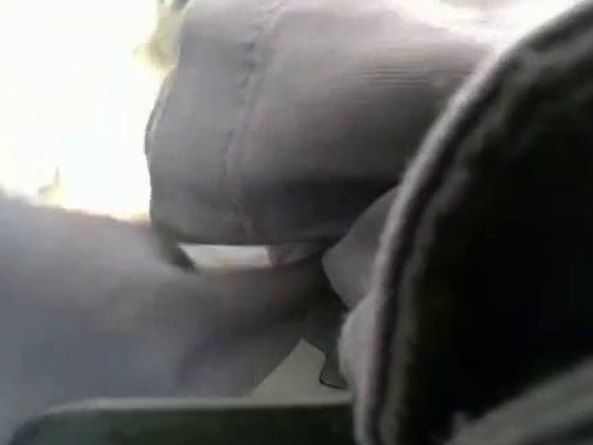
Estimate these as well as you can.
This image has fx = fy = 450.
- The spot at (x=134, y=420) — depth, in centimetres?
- 3.5 cm
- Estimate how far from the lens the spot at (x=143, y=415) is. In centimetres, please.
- 3.5 cm
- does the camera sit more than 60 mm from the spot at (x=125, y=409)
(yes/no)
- no
